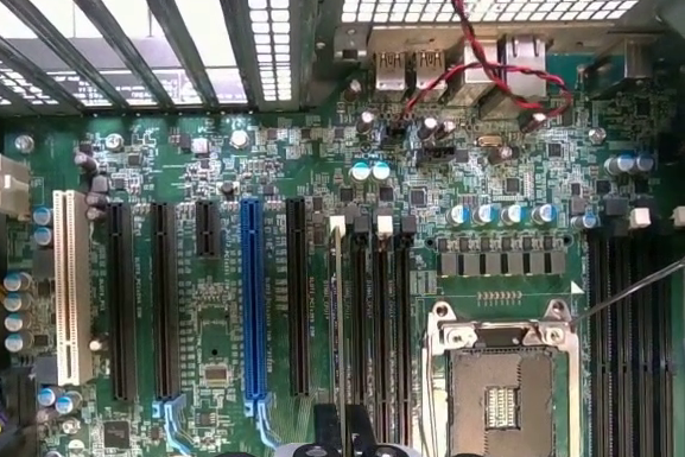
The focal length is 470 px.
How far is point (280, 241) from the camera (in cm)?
22.0
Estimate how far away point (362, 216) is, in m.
0.204
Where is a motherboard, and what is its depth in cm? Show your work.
Position in the image: (238, 270)
Edges: (9, 304), (599, 273)
Size in pixels = sqrt((599 - 9)^2 + (304 - 273)^2) = 591 px
Real size: about 27.4 cm
Depth = focal length * real size / size in pixels = 470 * 27.4 / 591 = 21.8 cm
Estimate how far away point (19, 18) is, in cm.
13.9
